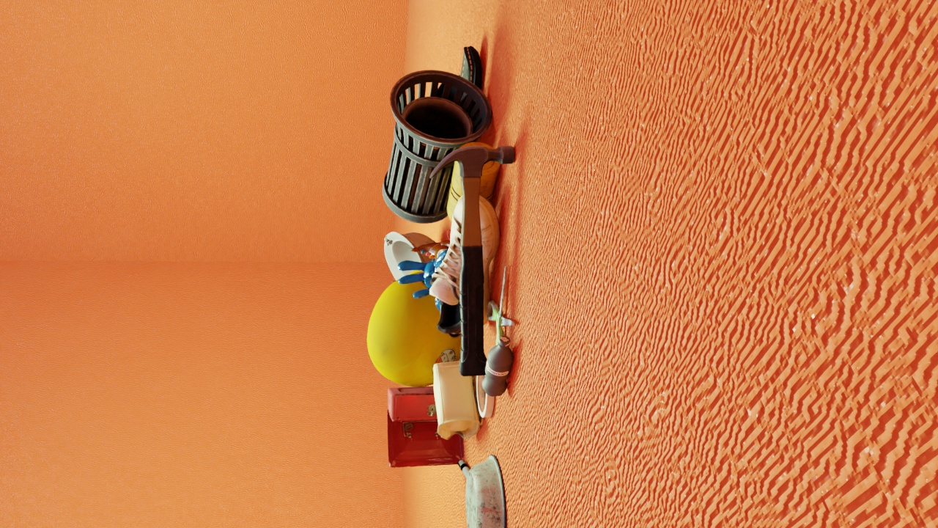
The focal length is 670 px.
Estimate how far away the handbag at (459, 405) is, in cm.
120.9
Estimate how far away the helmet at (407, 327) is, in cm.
132.1
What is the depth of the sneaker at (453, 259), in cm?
104.5
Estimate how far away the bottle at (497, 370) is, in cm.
94.4
